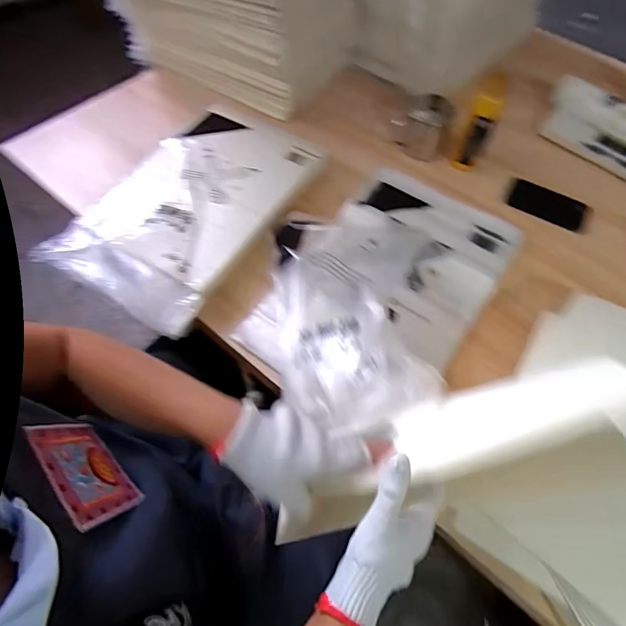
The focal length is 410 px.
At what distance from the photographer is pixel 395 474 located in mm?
361

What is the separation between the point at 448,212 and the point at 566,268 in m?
0.229

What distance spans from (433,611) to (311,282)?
1039 millimetres

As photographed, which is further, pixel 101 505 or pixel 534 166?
pixel 534 166

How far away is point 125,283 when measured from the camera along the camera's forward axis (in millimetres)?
616

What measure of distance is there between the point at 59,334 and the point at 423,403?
380mm

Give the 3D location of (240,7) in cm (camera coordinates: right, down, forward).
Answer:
(-12.9, -54.3, 73.2)

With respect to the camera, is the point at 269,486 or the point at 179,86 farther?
the point at 179,86

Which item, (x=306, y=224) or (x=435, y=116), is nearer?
(x=306, y=224)

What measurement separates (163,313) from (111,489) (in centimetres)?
32.7

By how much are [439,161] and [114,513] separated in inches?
31.77

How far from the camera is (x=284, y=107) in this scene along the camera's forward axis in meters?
0.851

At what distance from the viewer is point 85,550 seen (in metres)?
0.256

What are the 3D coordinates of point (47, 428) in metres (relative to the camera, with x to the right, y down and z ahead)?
(-0.193, 0.084, 0.300)

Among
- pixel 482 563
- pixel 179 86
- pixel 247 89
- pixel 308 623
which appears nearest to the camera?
pixel 308 623

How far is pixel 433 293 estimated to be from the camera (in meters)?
0.665

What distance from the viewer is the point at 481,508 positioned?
0.427 metres

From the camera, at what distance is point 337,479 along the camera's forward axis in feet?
1.254

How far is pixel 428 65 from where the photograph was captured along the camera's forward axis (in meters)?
0.930

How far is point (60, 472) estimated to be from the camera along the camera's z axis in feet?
0.927

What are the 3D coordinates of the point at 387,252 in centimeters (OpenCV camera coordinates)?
(12.2, -9.9, 67.7)

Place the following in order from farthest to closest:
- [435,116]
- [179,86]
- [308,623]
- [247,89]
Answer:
[179,86], [247,89], [435,116], [308,623]

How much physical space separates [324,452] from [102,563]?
0.642 ft
